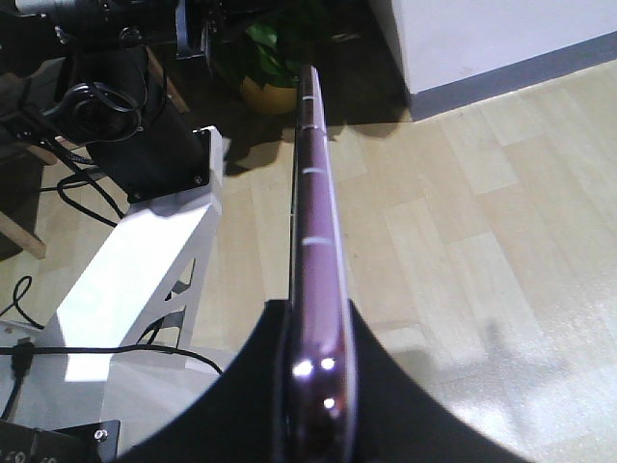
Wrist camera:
Taking depth into account, the phone seen at <315, 242> and the surface at <108, 285> are 0.43 meters apart.
The estimated distance from the surface at <389, 309> to the surface at <556, 212> is 0.48 meters.
The surface at <138, 185> lies at a distance from the surface at <135, 142> of about 0.06 meters.
The surface at <360, 382> lies at a distance from the surface at <454, 192> of about 1.31 meters.
From the viewpoint of this photo, the phone seen at <315, 242> is 0.10 meters away.
Of the surface at <135, 142> and the surface at <556, 212>, the one farther from the camera is the surface at <556, 212>.
The surface at <360, 382> lies at roughly 0.08 meters from the camera.
Measured from the camera, the surface at <108, 285> is 0.48 meters away.
